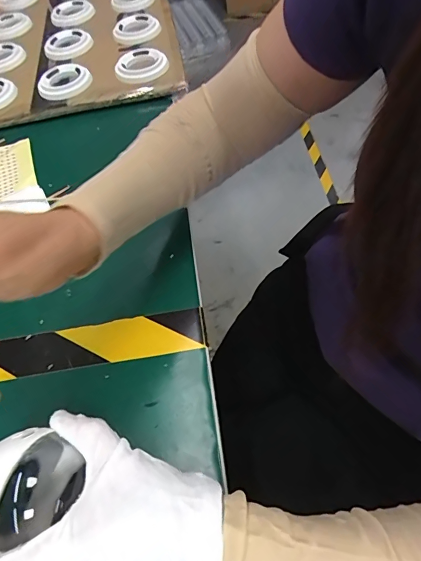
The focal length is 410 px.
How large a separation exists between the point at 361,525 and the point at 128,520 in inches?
5.20

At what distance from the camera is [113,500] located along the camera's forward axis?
0.21 meters

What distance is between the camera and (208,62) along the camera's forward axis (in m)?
2.47

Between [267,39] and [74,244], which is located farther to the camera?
[267,39]

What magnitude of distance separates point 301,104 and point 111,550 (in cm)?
30.9

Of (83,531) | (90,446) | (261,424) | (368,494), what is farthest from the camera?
(261,424)

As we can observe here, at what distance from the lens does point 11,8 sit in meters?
0.78

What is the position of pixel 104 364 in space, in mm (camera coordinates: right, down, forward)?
(-85, 68, 328)

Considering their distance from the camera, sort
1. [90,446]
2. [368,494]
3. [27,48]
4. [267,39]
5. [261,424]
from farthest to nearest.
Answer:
[27,48] → [261,424] → [368,494] → [267,39] → [90,446]

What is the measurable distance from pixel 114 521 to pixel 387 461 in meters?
0.35

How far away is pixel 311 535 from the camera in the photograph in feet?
0.72

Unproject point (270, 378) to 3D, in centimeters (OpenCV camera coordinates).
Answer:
(7.5, 12.2, 51.0)

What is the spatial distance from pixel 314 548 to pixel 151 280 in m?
0.25

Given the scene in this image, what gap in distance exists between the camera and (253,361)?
0.51 m

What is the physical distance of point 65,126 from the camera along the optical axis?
1.782 feet

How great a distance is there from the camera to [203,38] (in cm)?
251.8

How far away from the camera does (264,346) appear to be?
51.6 cm

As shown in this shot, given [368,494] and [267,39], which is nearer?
[267,39]

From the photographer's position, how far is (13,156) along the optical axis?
0.51m

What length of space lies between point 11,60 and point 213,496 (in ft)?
2.27

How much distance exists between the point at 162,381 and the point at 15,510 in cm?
12.7

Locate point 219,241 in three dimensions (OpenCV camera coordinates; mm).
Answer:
(31, -132, 1389)
